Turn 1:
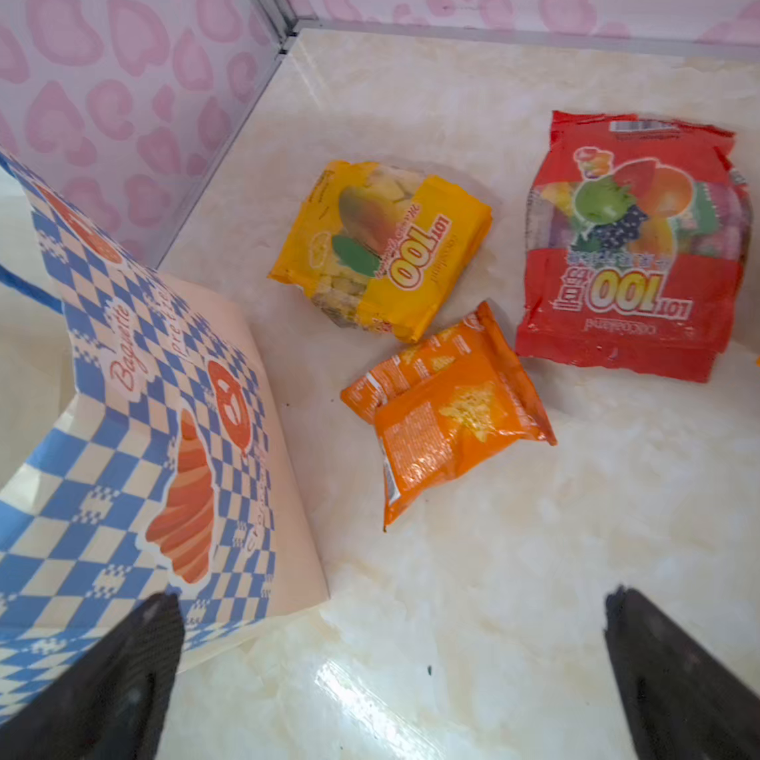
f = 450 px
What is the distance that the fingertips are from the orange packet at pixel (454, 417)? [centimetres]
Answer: Right now, the orange packet at pixel (454, 417) is 21.2 centimeters from the gripper tips.
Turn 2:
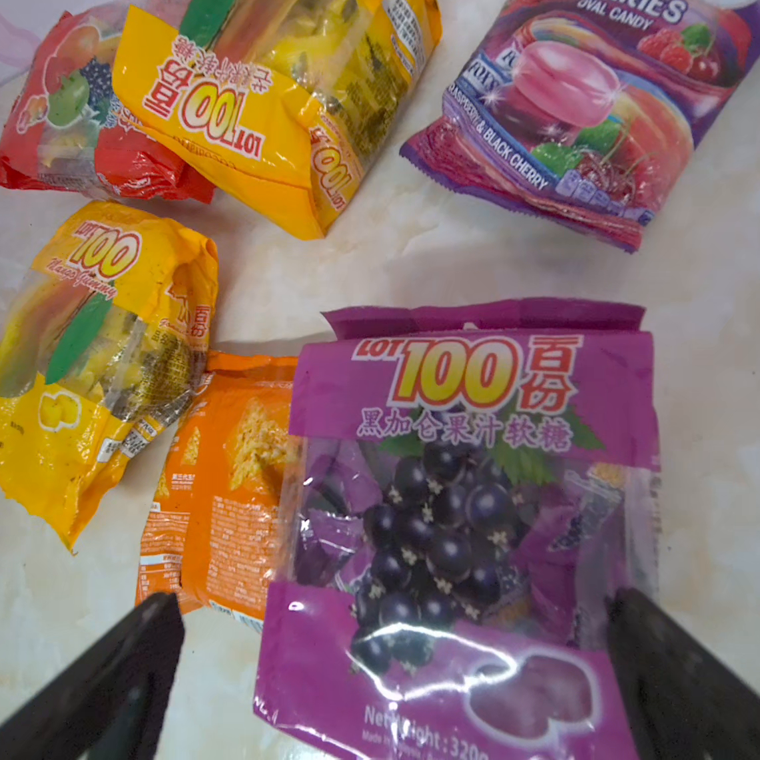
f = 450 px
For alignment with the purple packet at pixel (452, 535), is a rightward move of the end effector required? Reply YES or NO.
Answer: YES
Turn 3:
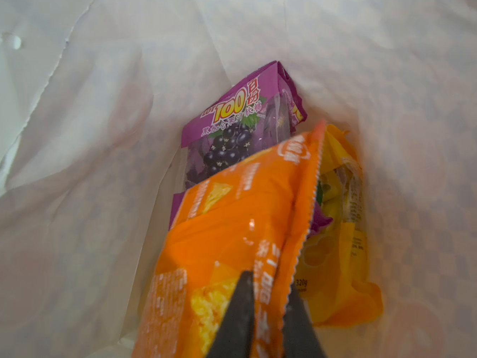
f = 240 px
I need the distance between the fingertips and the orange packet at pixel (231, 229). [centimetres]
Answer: The distance separating the orange packet at pixel (231, 229) from the fingertips is 2.4 centimeters.
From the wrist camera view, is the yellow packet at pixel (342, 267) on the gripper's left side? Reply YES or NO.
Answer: NO
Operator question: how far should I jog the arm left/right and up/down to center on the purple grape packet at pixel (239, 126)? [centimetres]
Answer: To center the purple grape packet at pixel (239, 126) on the tool axis, the gripper moves 2.1 centimeters to the left and 0.5 centimeters up.
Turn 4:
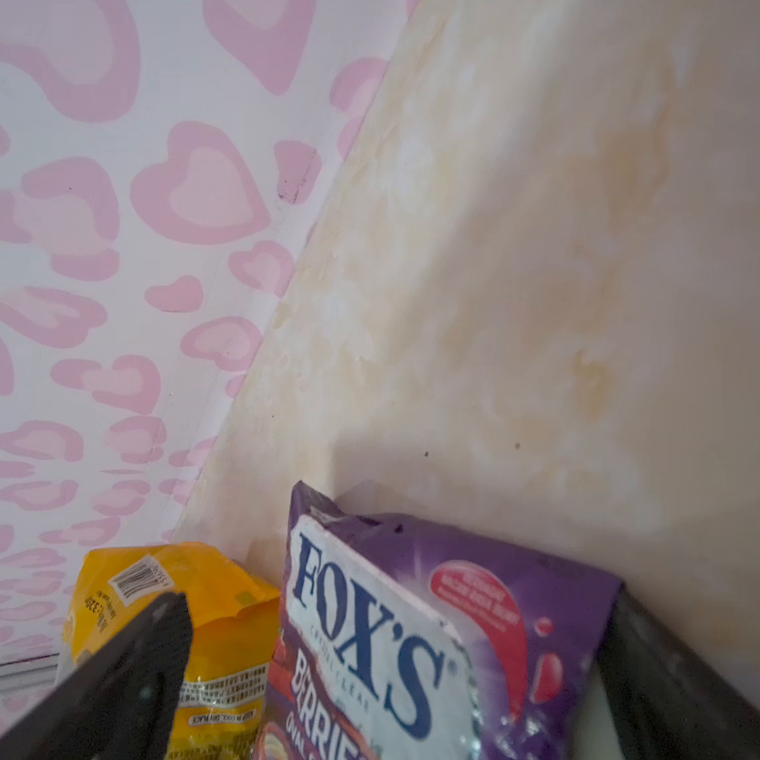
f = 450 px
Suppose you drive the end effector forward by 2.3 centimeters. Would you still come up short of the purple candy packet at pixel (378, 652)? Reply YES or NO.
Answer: NO
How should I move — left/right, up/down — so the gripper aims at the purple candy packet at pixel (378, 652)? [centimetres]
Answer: In the plane normal to the approach direction, the tool must move to align with the purple candy packet at pixel (378, 652) by 0.2 centimeters to the left and 2.6 centimeters down.
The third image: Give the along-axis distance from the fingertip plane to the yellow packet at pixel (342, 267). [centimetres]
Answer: The yellow packet at pixel (342, 267) lies ahead of the gripper tips, along the gripper axis, by 5.6 centimeters.
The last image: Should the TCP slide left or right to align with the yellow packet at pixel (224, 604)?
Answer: To center on the yellow packet at pixel (224, 604), the arm must translate left.
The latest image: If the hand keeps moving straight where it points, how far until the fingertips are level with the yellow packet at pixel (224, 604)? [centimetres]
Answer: The forward distance from the fingertips along the approach axis to the yellow packet at pixel (224, 604) is 8.6 centimeters.
